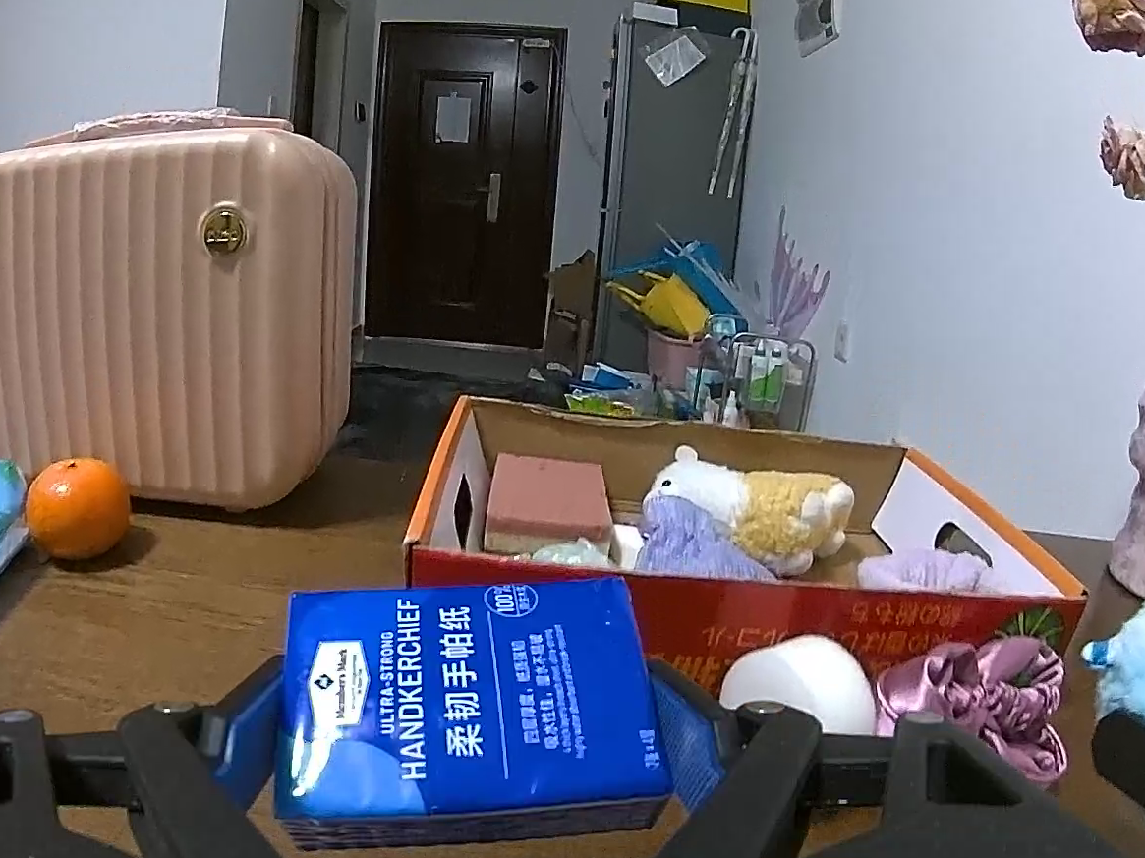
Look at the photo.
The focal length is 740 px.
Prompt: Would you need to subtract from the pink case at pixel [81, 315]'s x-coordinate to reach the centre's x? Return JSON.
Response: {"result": "no"}

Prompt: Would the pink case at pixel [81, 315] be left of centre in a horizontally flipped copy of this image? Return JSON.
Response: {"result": "no"}

